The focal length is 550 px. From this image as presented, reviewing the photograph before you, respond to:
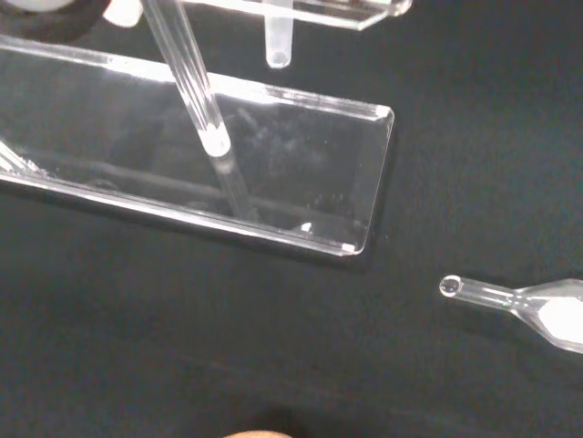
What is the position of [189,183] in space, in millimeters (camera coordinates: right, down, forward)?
(-63, -22, 335)

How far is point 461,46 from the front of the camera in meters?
0.360

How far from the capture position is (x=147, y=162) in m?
0.342

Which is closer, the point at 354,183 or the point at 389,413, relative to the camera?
the point at 389,413

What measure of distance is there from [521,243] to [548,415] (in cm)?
9.0

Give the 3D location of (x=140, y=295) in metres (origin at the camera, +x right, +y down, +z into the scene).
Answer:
(-0.086, 0.042, 0.313)

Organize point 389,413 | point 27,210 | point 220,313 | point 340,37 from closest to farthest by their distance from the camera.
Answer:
point 389,413
point 220,313
point 27,210
point 340,37

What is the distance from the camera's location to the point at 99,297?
314 millimetres

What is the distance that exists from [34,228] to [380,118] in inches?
8.57

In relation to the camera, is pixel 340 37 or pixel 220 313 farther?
pixel 340 37

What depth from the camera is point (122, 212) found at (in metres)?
0.332

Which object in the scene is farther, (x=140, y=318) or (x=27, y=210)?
(x=27, y=210)

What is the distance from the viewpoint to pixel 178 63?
251mm

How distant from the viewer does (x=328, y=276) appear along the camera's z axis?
1.018 ft

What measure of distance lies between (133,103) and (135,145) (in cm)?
3.1

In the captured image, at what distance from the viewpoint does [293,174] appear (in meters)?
0.333

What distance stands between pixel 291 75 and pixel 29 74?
17.4 centimetres

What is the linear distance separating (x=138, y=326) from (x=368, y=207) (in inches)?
5.70

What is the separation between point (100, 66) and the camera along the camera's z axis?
0.370 metres

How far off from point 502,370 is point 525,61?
19.2cm

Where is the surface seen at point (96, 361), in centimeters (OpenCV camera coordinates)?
(-10.6, 7.6, 30.1)

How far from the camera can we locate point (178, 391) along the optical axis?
0.293 m

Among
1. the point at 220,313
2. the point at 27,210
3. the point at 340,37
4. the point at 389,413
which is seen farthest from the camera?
the point at 340,37
